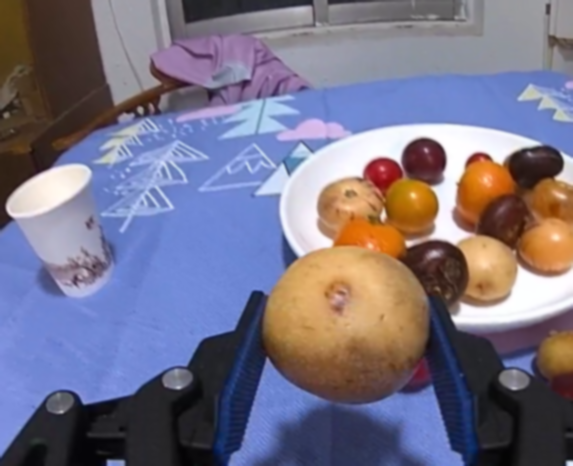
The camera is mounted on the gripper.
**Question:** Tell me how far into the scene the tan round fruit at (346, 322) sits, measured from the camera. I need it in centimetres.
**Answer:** 9.2 cm.

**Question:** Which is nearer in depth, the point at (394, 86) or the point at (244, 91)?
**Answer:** The point at (394, 86).

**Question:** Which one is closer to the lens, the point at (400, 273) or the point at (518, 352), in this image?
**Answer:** The point at (400, 273).

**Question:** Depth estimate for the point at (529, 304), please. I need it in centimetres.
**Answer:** 20.9 cm.

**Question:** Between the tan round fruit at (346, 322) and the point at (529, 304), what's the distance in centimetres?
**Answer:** 17.7 cm.

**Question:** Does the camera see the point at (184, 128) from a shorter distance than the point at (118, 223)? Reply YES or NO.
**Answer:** NO.

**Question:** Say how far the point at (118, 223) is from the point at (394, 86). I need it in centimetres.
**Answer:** 42.9 cm.

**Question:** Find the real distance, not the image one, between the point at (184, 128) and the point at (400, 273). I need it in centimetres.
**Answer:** 50.3 cm.

